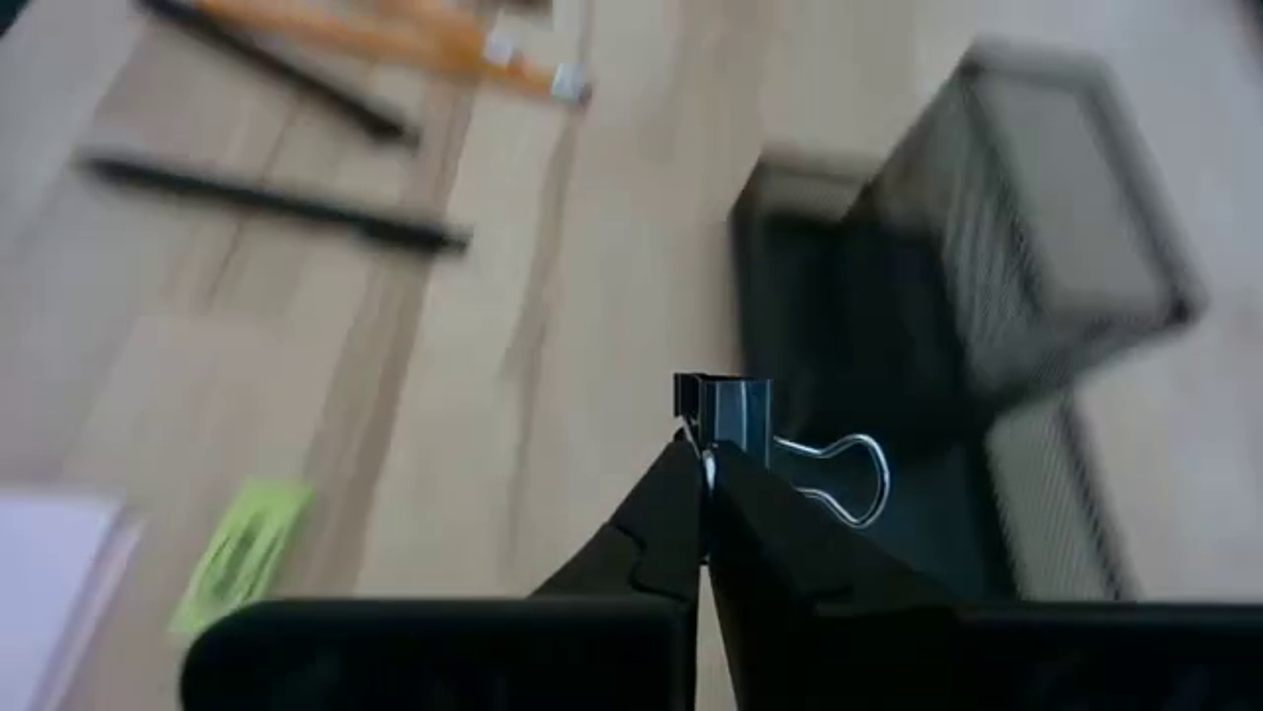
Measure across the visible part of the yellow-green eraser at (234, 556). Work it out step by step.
Actual size ≈ 2.2 cm
Opposite edges: (210, 544), (273, 576)
Apparent size = √((273 − 210)² + (576 − 544)²) = 71 px
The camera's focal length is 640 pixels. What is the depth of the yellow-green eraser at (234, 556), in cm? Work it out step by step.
Depth = focal length × actual size / apparent size = 640 × 2.2 / 71 = 19.8 cm
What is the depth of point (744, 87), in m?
0.33
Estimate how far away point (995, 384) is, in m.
0.25
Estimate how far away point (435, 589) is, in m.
0.20
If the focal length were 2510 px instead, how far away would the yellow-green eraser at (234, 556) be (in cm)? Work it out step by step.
Depth = focal length × actual size / apparent size = 2510 × 2.2 / 71 = 77.8 cm
